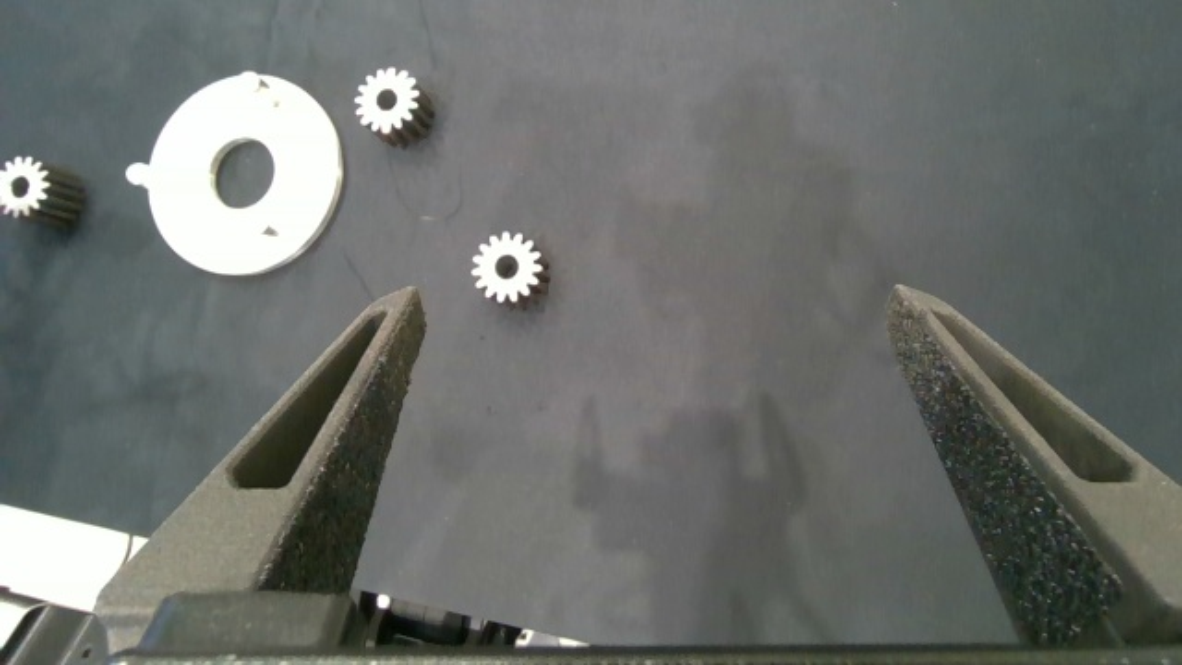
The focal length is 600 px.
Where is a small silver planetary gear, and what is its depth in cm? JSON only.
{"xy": [43, 194], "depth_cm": 39.7}
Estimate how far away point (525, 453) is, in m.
0.363
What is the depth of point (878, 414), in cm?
33.9
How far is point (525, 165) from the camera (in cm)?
38.1
